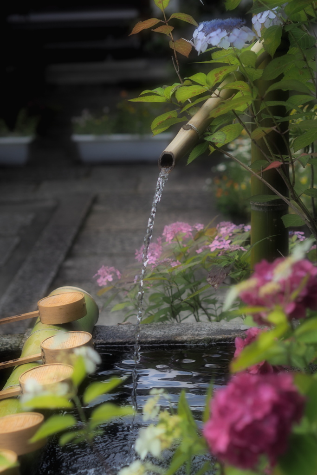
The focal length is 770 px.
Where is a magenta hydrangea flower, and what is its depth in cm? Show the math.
Position in the image: (253, 418)
Edge pixels: (216, 456), (292, 377)
Size in pixels = √((292 − 216)² + (456 − 377)²) = 110 px
Real size ≈ 15.1 cm
Distance = focal length × real size / size in pixels = 770 × 15.1 / 110 = 105.7 cm
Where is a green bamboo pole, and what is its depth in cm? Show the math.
Position in the image: (275, 208)
Edge pixels: (268, 259), (283, 43)
Size in pixels = √((283 − 268)² + (259 − 43)²) = 217 px
Real size ≈ 54.1 cm
Distance = focal length × real size / size in pixels = 770 × 54.1 / 217 = 192.0 cm
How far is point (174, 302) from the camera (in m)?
2.21
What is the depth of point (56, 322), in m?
1.75
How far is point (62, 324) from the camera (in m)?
1.81
